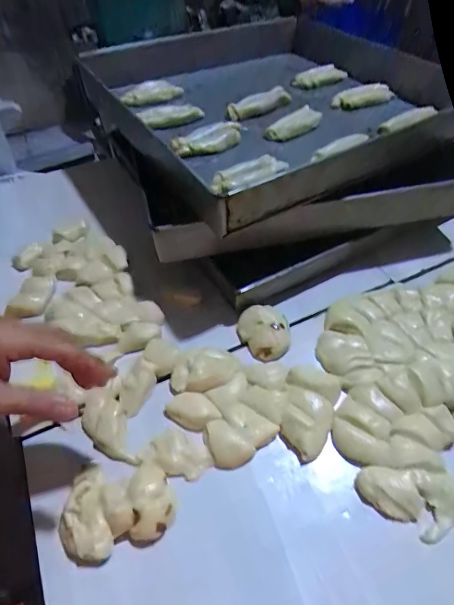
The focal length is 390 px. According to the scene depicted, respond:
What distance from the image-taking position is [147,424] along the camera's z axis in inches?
15.73

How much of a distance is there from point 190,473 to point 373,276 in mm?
344

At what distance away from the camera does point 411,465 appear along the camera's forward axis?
358mm

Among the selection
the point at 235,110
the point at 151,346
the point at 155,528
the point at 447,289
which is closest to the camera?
the point at 155,528

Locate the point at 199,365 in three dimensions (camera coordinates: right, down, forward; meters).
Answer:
(-0.030, 0.068, 0.421)

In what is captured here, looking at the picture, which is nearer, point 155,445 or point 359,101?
point 155,445

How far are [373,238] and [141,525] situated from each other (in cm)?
44.1

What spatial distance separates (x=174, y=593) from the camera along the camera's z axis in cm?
35.9

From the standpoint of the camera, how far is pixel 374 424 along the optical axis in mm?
378

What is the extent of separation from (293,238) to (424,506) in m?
0.316

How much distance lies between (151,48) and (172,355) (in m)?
0.547

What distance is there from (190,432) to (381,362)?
0.718ft

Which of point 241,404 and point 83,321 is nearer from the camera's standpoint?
point 241,404

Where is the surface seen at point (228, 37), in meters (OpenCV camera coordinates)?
(0.003, -0.559, 0.814)

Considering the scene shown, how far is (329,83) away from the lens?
2.332 feet

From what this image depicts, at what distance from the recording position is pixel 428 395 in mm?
392

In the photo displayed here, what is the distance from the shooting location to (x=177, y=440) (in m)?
0.380

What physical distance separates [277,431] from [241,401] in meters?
0.047

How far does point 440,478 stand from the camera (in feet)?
1.152

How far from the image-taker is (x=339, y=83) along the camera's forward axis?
727mm

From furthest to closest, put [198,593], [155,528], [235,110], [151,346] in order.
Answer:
[235,110]
[151,346]
[198,593]
[155,528]

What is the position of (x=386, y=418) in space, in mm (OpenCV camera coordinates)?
(157, 114, 381)
